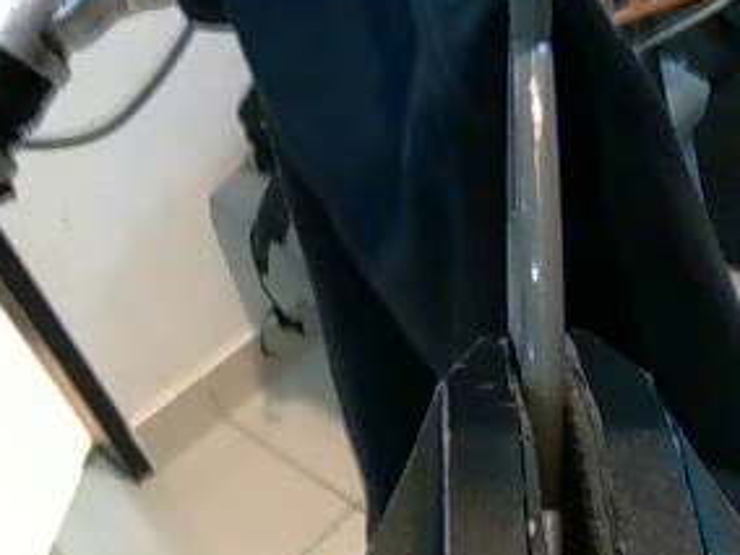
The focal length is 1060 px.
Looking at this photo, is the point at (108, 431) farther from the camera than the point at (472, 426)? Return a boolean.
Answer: true
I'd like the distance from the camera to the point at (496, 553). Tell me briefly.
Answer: Somewhere near 7.3cm.
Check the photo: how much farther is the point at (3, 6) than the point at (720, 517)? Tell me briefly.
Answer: It's 33.7cm farther away.
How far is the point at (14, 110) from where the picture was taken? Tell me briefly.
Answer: 43.3cm.
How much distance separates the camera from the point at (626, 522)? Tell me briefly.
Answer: Estimated at 7.5cm.
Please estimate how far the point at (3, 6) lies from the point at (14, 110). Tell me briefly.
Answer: It's about 4.3cm.
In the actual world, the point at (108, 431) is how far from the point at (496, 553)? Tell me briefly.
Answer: 147.7cm
